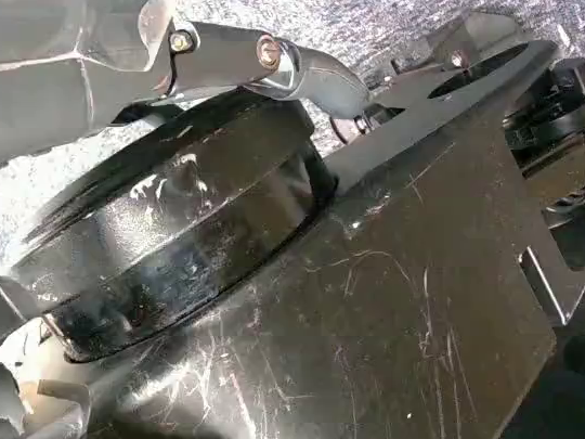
(1) i need the depth for the surface at (426,364)
Roughly is fine. Use a full sentence.
Solution: The image puts the surface at (426,364) at a depth of 5 inches.
(2) How far is the surface at (299,272) from where the picture was taken? Roughly is fine. Use a full sentence.
Solution: In this image, the depth of the surface at (299,272) is roughly 4 inches.
(3) What's the 3D distance the surface at (399,319) to the surface at (202,279)? Roughly is fine. Use a full sentence.
Solution: The vector from the surface at (399,319) to the surface at (202,279) has a length of 2 inches.
